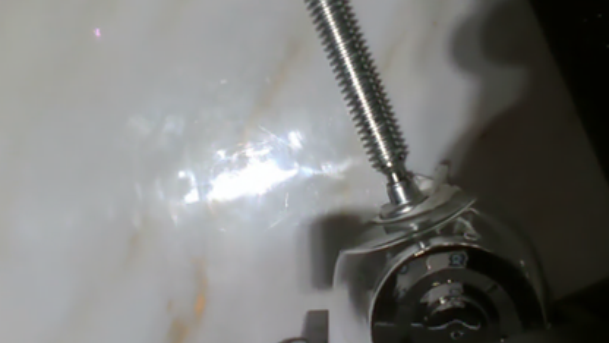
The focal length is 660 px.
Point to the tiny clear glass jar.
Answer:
[360,271]

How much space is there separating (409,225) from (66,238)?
152 mm

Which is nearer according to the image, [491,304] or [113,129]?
[491,304]

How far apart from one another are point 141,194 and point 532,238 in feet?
0.559

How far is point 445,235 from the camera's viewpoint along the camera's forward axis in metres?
0.220

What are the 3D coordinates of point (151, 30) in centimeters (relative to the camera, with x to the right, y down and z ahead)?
(-6.5, -6.0, 28.5)

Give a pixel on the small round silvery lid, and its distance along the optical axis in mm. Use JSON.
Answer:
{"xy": [448, 298], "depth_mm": 209}

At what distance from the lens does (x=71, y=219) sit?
0.293 meters

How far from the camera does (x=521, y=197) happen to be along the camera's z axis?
0.282 m

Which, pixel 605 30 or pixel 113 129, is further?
pixel 113 129

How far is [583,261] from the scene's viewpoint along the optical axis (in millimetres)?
283

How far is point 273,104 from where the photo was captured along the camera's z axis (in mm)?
285

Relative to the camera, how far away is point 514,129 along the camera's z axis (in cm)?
28.0

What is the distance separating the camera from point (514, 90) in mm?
279

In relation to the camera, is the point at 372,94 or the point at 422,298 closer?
the point at 422,298

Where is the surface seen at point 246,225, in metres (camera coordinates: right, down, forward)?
(-0.025, 0.023, 0.289)

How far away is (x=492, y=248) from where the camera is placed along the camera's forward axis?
213mm

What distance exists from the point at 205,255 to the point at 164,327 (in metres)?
0.037

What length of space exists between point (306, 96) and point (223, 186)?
0.053m
